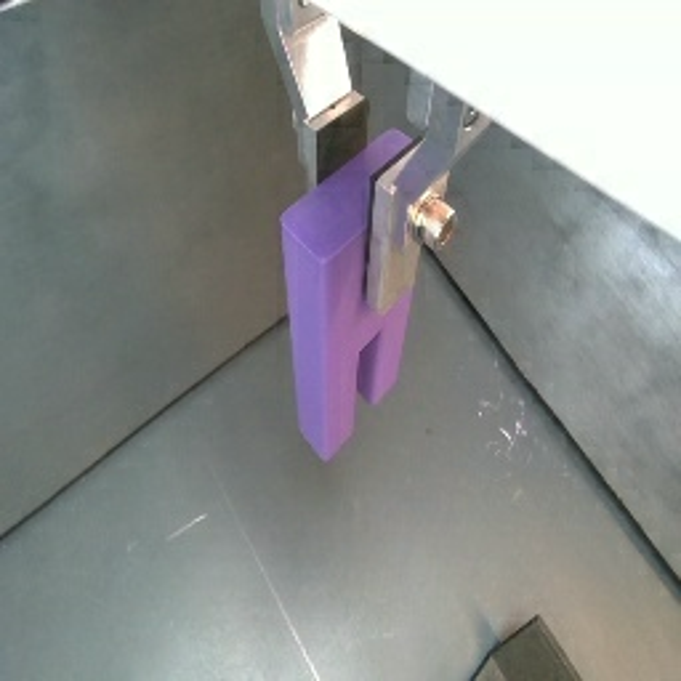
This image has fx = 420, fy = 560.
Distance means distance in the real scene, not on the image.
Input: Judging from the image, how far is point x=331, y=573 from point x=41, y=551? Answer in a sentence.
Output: Point x=331, y=573 and point x=41, y=551 sit about 20.0 cm from each other.
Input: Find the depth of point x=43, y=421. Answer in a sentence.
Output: The depth at point x=43, y=421 is 27.7 cm.
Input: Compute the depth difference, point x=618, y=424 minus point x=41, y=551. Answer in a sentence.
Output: Compared with point x=41, y=551, point x=618, y=424 is farther from the lens by 5.1 cm.
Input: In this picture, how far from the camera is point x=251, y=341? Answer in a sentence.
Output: Relative to the camera, point x=251, y=341 sits at a depth of 35.7 cm.
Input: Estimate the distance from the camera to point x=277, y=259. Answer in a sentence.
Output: The distance from the camera to point x=277, y=259 comes out to 34.7 cm.
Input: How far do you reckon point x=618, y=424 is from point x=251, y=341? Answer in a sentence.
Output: The 3D distance between point x=618, y=424 and point x=251, y=341 comes to 30.6 cm.
